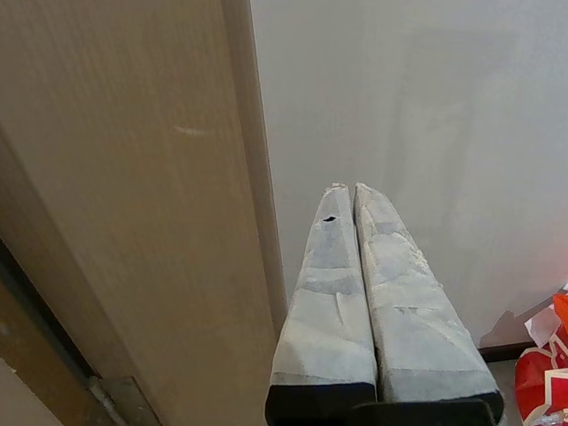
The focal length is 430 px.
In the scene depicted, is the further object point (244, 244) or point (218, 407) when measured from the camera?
point (218, 407)

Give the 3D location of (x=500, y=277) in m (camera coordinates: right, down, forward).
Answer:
(0.387, 0.115, 0.736)

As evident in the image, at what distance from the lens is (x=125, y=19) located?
29.3 cm

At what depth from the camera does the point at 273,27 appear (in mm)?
453

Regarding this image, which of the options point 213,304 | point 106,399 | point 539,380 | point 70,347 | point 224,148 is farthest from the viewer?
point 539,380

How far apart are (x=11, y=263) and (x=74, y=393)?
7.75 inches

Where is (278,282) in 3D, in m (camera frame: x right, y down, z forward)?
(-0.005, 0.077, 0.479)

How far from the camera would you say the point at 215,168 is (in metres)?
0.369

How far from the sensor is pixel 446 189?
60.4cm

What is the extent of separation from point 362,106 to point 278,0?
15.4 cm

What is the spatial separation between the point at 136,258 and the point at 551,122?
53.6 cm

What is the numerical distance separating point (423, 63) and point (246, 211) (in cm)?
27.4

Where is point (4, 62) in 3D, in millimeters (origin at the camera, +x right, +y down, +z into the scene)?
(-192, -104, 310)

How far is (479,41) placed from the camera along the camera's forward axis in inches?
18.67

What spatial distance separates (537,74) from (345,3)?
257 mm

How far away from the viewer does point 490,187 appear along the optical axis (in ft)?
1.989

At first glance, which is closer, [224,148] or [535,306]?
[224,148]

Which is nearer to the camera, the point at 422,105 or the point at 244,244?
the point at 244,244

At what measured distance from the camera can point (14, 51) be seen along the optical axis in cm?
30.6

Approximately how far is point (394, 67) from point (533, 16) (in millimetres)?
162

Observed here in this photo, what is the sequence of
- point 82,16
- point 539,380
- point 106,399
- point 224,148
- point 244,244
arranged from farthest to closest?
point 539,380 → point 106,399 → point 244,244 → point 224,148 → point 82,16

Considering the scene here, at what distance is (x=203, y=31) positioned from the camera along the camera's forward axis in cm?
30.0

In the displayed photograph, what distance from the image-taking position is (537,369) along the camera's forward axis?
2.618 ft
